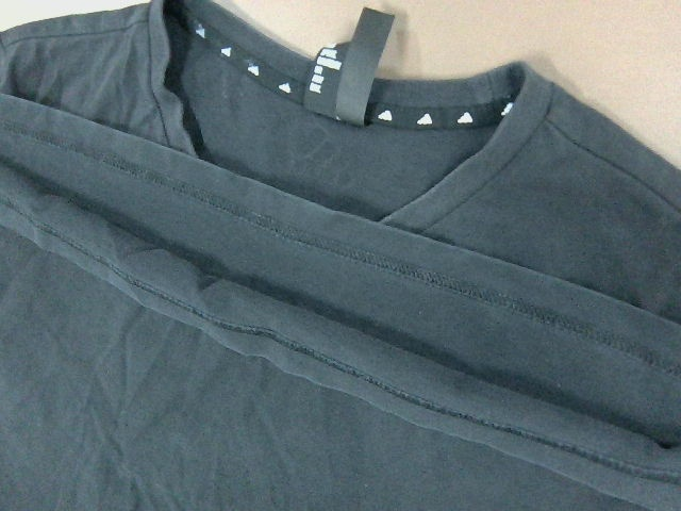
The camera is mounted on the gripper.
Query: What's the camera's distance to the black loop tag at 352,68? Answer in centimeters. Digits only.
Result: 24.2
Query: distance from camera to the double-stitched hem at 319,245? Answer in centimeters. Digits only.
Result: 25.7
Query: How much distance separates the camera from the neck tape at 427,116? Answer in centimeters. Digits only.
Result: 24.7
